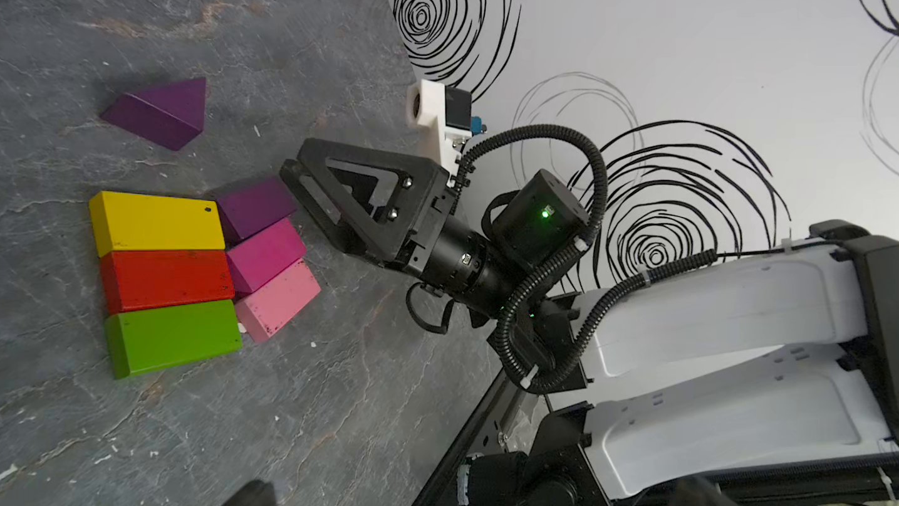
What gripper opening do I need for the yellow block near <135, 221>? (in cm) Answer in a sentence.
Measured across, the yellow block near <135, 221> comes to 2.9 cm.

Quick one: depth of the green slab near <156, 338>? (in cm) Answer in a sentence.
In this image, the depth of the green slab near <156, 338> is roughly 21.7 cm.

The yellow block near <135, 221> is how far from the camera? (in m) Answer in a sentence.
The yellow block near <135, 221> sits 0.225 m from the camera.

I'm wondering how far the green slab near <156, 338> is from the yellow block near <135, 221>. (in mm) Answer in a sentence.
The real-world distance between the yellow block near <135, 221> and the green slab near <156, 338> is approximately 61 mm.

